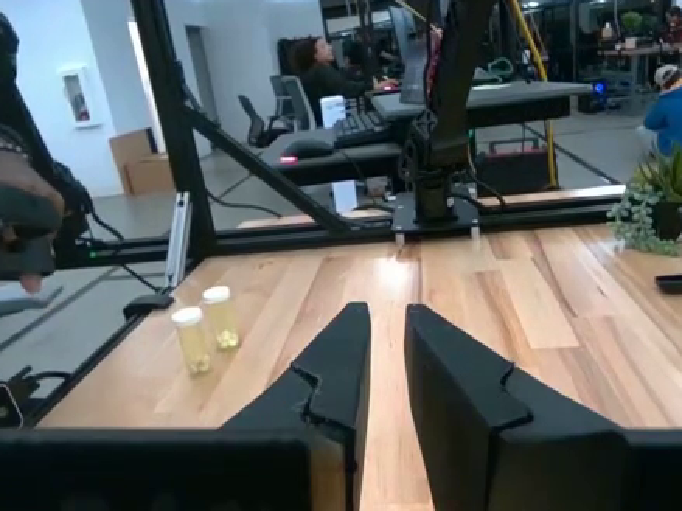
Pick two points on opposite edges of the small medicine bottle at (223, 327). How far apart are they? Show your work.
True size ~ 6.4 cm
Edge pixels: (214, 288), (228, 349)
Size in the image = sqrt((228 - 214)**2 + (349 - 288)**2) = 63 px
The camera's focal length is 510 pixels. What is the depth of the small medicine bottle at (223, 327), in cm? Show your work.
Distance = focal length * true size / size in the image = 510 * 6.4 / 63 = 51.8 cm
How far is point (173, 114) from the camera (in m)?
0.722
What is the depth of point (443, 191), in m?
0.724
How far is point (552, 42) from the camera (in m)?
4.308
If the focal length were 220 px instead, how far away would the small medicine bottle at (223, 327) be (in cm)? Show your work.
Distance = focal length * true size / size in the image = 220 * 6.4 / 63 = 22.3 cm
